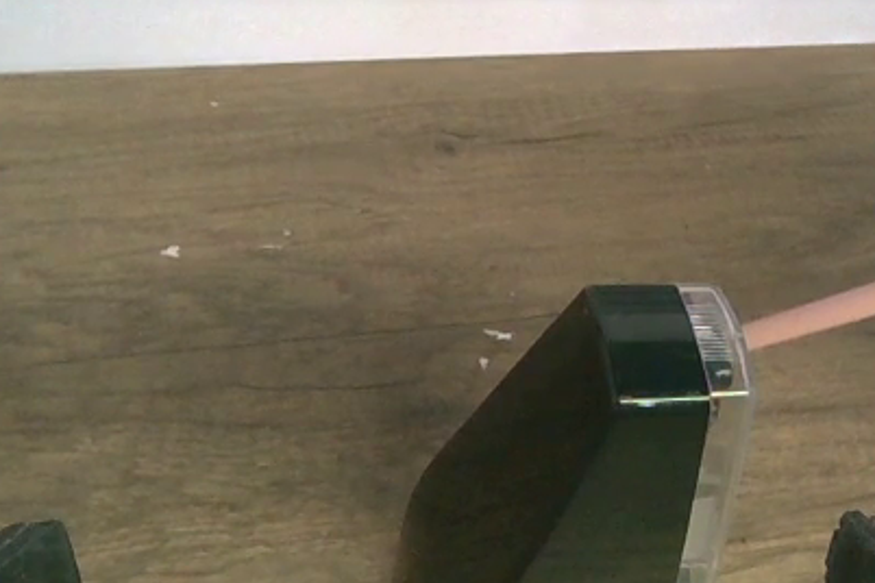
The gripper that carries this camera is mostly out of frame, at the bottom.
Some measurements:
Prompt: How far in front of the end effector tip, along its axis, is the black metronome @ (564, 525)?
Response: 4 in

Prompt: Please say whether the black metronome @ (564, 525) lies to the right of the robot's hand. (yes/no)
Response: yes

